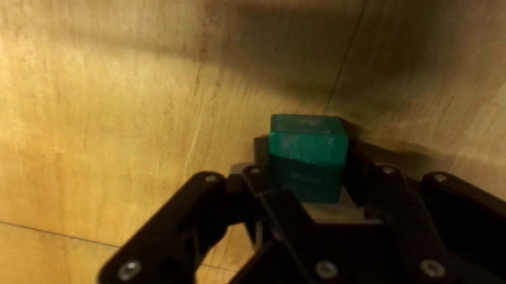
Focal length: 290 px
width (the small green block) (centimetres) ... 3.7
